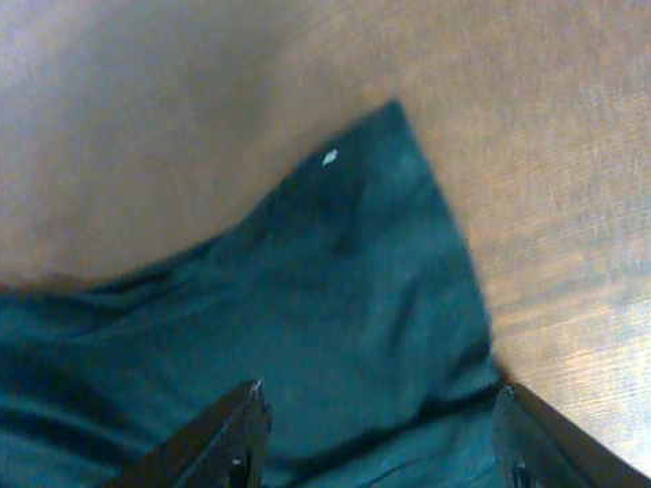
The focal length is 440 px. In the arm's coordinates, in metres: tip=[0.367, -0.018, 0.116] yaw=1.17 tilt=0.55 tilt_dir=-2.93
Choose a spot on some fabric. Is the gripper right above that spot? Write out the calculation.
Fabric: at (322, 304)
Spot straight below the gripper: (466, 319)
Error right in the picture: about -0.076 m
Error up in the picture: about 0.003 m
Picture right, in the arm's axes = (cos(yaw), sin(yaw)) = (cos(1.17), sin(1.17)) = (0.390, 0.921)
Picture up, in the arm's axes = (-sin(yaw), cos(yaw)) = (-0.921, 0.390)
Move = error right * picture right + error up * picture up = -0.076 * (0.390, 0.921) + 0.003 * (-0.921, 0.390) = (-0.032, -0.069) m
Goal = tip + move = (0.367, -0.018) + (-0.032, -0.069) = (0.335, -0.087) m
Length of the move = sqrt((-0.032)^2 + (-0.069)^2) = 0.076 m
Lined up (within 0.02 m)? 0.076 >= 0.02, so no
